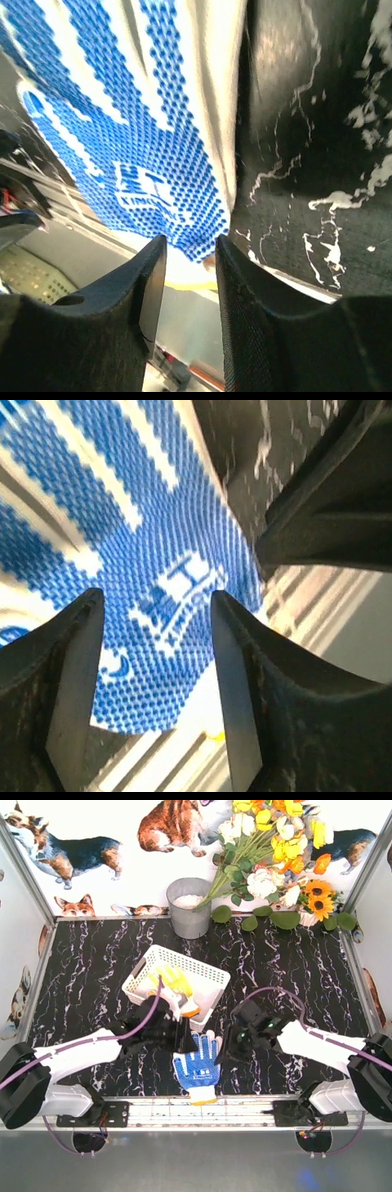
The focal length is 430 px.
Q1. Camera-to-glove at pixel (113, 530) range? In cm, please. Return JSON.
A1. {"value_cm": 19.0}

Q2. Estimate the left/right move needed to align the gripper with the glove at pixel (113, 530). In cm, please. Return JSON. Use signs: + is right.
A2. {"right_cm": -1.9}

